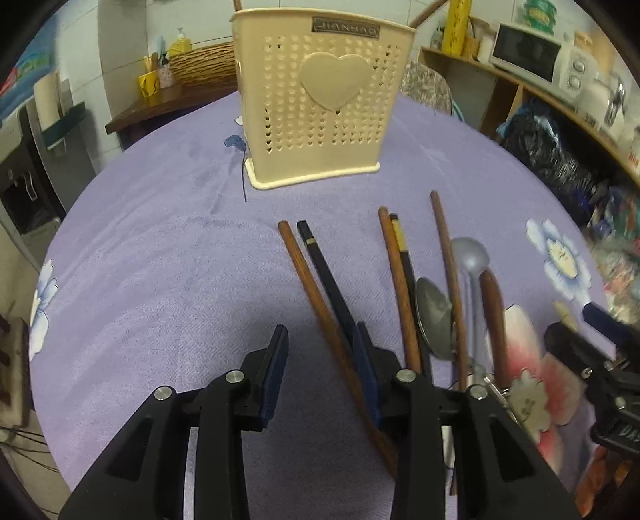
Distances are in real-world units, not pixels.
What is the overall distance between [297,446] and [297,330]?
6.4 centimetres

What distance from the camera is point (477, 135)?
373 mm

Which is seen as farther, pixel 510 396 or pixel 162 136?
pixel 162 136

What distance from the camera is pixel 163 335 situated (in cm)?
12.2

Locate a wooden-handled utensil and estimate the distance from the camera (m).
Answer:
(494,312), 0.138 m

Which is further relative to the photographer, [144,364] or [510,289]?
[510,289]

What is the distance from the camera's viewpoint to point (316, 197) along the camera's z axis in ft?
0.665

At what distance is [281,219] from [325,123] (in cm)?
8.8

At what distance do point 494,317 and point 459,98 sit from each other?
1299mm

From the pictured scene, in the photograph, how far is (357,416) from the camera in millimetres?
108

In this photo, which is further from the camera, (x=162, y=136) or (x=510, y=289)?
(x=162, y=136)

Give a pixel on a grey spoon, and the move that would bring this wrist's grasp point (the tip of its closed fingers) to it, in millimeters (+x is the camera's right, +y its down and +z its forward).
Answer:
(470,256), offset (123, -44, 44)

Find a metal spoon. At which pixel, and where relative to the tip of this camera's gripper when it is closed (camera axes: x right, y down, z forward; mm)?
[434, 320], offset (67, -4, 0)

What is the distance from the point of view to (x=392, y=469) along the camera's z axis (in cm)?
8.9

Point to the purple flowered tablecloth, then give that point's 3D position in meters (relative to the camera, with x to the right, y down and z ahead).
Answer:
(160,260), at (-0.118, -0.006, 0.153)

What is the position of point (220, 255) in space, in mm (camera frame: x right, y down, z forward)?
(-69, -9, 160)

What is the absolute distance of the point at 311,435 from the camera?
10.1 centimetres

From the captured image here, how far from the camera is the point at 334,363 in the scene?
125mm

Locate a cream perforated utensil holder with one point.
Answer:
(316, 108)

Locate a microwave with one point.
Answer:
[528,52]

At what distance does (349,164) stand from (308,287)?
0.138 m

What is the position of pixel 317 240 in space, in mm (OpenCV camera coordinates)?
(-3, -20, 175)

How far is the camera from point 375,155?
0.223 m
